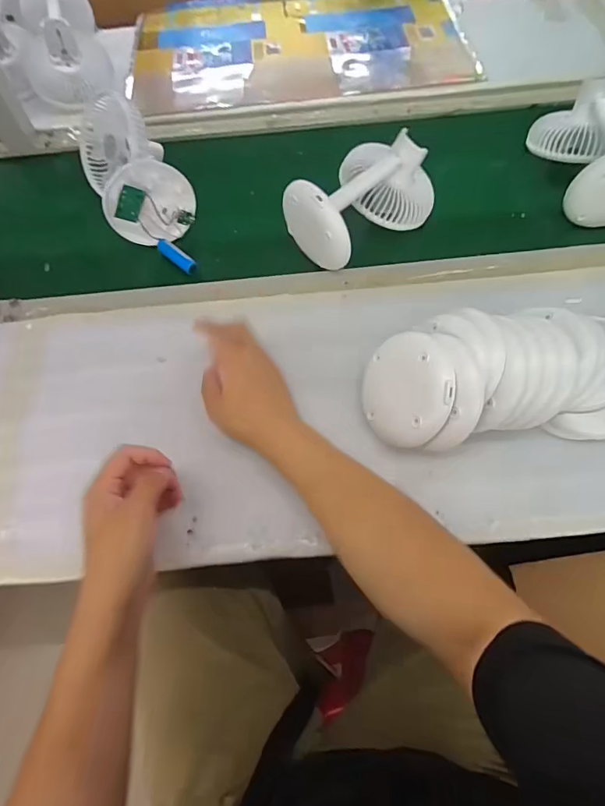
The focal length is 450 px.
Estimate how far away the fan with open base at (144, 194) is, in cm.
60.2
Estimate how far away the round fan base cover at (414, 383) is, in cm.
42.9
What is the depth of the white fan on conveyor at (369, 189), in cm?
56.4
